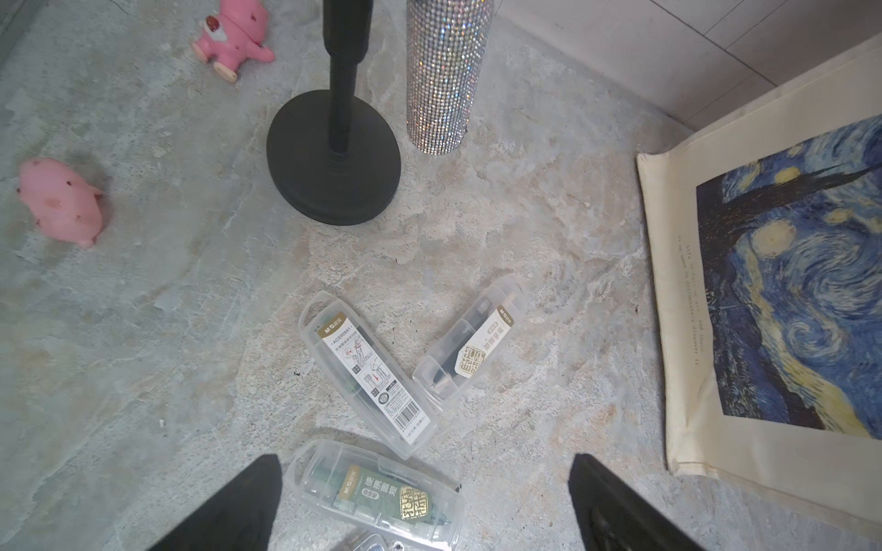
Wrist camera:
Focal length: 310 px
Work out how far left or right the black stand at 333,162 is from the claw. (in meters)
Maybe 0.079 meters left.
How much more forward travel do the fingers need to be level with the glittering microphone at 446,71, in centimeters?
Roughly 11.9 centimeters.
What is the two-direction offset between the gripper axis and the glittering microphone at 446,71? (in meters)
The gripper should go 0.009 meters right and 0.110 meters up.
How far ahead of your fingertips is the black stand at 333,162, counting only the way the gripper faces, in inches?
Looks like 8.4 inches.
